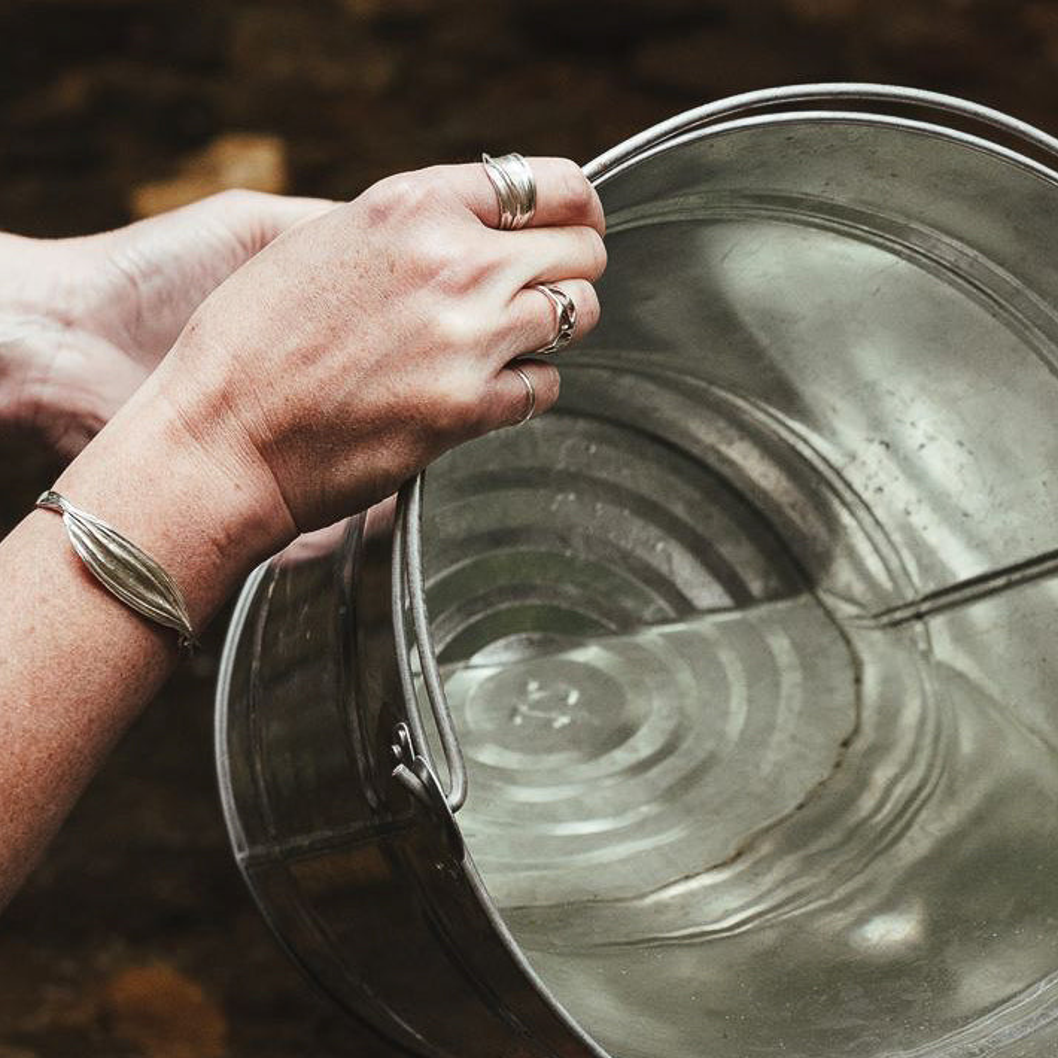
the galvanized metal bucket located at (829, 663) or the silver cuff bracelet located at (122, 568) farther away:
galvanized metal bucket
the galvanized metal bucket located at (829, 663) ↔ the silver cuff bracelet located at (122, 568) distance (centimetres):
34
